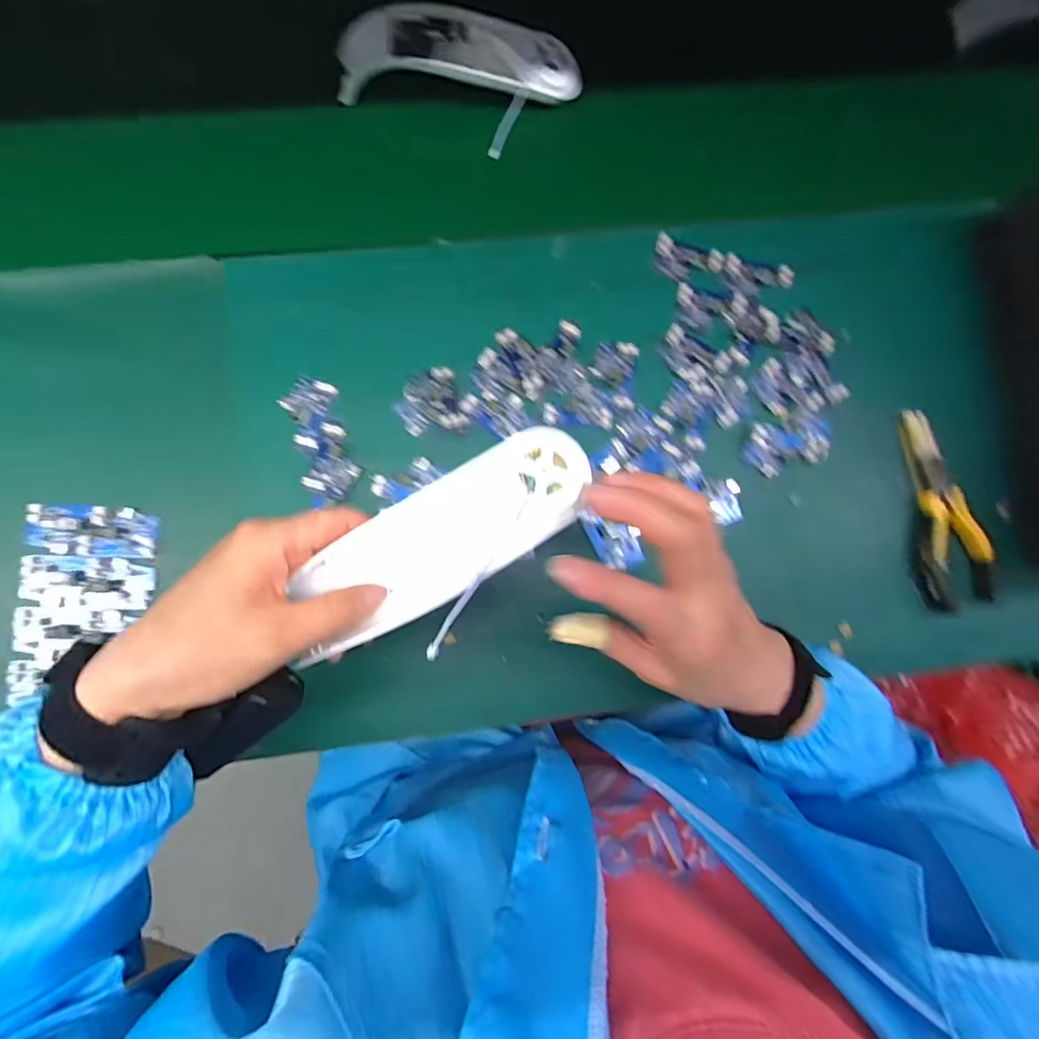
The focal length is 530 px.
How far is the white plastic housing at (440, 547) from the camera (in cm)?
26.9
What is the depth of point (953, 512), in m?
0.412
